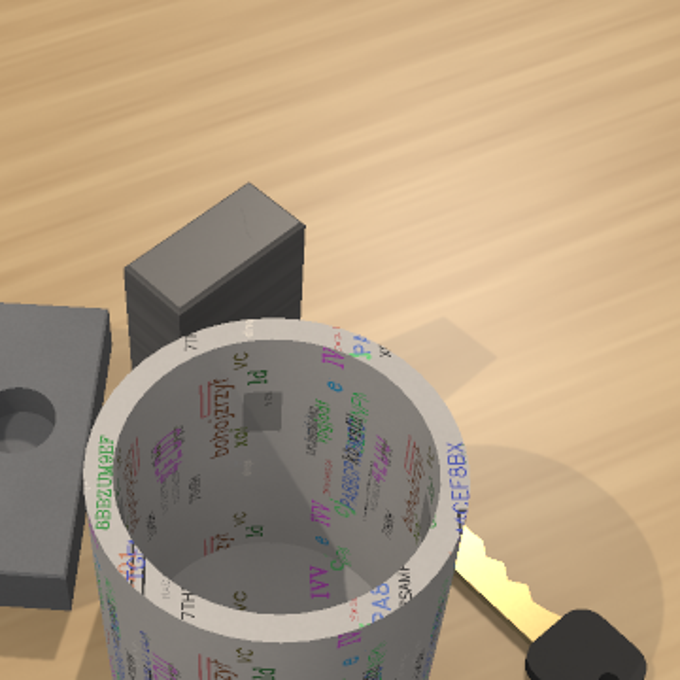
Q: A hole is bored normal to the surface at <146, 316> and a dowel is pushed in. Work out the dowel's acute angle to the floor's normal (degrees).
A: Approx. 90 deg.
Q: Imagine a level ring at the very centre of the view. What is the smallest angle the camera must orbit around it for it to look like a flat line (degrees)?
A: Approx. 52 deg.
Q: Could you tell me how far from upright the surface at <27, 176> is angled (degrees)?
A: Approx. 90 deg.
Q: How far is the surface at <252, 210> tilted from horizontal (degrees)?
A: Approx. 0 deg.
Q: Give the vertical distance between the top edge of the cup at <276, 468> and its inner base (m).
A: Approx. 0.07 m.
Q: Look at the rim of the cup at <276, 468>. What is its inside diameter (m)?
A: Approx. 0.05 m.
